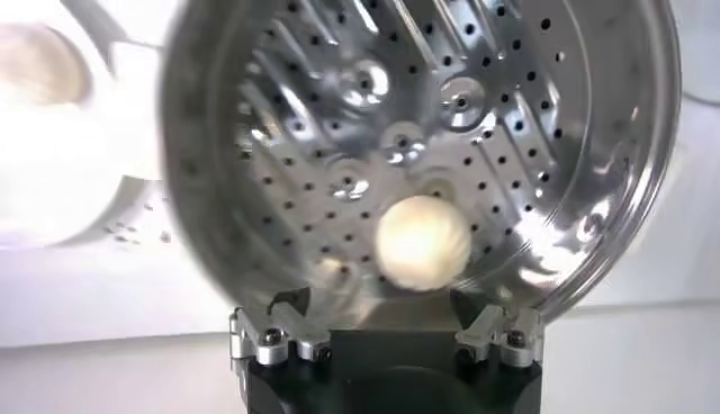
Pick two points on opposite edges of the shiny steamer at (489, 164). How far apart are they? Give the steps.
True span ≈ 29.7 cm
Opposite edges: (167, 164), (666, 164)
Apparent span = 666 - 167 = 499 px
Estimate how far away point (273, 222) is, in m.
0.303
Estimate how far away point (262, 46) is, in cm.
25.1
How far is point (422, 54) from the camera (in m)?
0.256
